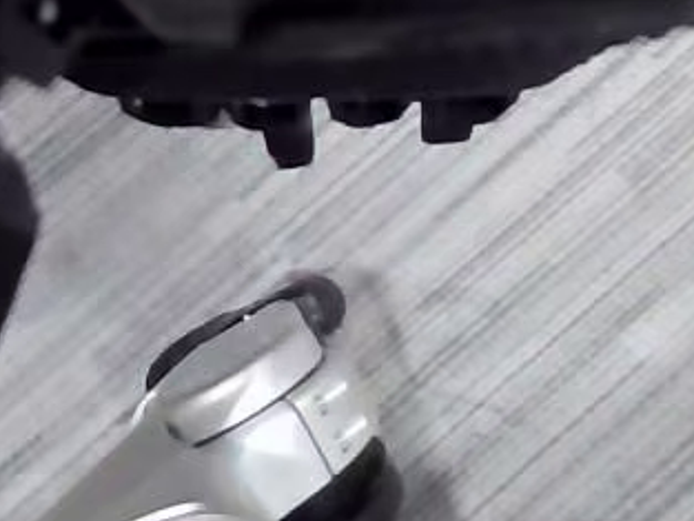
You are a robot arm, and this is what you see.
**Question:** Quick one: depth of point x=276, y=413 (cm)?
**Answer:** 27.7 centimetres

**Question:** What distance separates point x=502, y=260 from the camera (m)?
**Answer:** 0.639 metres

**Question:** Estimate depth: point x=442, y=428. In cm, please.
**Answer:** 63.2 centimetres

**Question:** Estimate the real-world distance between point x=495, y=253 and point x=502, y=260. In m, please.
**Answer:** 0.008 metres

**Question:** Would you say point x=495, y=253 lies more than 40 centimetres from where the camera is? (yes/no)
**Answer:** yes

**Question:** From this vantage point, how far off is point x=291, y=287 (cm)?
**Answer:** 62.1 centimetres

